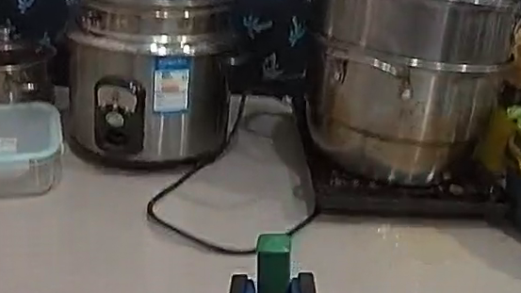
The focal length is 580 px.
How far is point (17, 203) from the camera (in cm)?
69.7
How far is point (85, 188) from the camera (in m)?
0.754
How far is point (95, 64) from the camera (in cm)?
74.5
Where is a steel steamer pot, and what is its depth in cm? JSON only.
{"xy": [414, 6], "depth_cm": 65.1}
